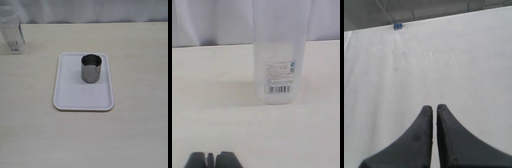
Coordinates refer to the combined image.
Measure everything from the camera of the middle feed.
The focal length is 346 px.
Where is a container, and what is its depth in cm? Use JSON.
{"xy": [281, 34], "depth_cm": 44.0}
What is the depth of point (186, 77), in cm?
58.1
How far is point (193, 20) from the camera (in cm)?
65.9
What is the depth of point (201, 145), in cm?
43.2
